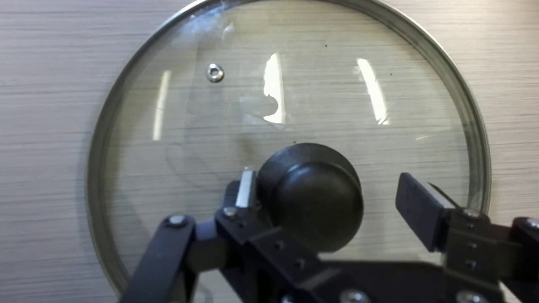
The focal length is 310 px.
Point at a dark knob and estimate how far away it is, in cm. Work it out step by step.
Pixel: (320, 198)
Opposite edges: (267, 160), (359, 226)
Size in pixels = sqrt((359 - 267)^2 + (226 - 160)^2) = 113 px
Real size ≈ 6.0 cm
Distance = focal length * real size / size in pixels = 310 * 6.0 / 113 = 16.5 cm
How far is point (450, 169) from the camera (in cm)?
21.2
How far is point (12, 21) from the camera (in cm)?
18.0
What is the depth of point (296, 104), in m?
0.199
